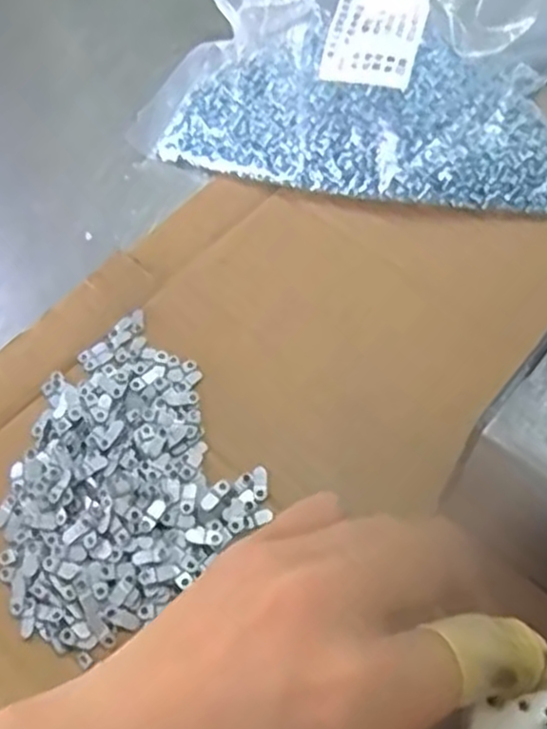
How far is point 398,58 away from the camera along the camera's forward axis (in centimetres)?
31.7

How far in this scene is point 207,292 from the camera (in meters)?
0.323

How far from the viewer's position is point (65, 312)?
317mm

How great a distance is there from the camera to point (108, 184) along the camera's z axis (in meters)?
0.361

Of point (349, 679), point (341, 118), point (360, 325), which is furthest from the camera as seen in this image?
point (341, 118)

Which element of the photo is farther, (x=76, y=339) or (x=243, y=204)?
(x=243, y=204)

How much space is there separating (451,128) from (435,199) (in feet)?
0.111

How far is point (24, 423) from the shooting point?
29.5 cm

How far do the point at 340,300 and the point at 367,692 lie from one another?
0.170 m

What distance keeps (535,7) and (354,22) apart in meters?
0.078

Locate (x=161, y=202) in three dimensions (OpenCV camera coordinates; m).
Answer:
(-0.054, -0.078, 0.356)

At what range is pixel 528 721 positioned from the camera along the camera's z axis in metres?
0.215

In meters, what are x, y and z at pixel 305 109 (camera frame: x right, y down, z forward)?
(0.015, -0.120, 0.350)

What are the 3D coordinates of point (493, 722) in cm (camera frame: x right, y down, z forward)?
(6.1, 9.9, 21.5)

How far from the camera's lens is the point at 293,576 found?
194 mm

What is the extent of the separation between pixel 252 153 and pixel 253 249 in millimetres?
50

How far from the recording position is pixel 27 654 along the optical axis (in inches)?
10.06

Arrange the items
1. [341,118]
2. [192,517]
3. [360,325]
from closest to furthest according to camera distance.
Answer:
1. [192,517]
2. [360,325]
3. [341,118]

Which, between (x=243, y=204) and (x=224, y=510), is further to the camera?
(x=243, y=204)

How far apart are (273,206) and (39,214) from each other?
0.375 ft

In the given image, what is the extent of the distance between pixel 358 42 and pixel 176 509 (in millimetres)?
210

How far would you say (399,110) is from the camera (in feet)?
1.121

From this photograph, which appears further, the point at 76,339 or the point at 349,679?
the point at 76,339
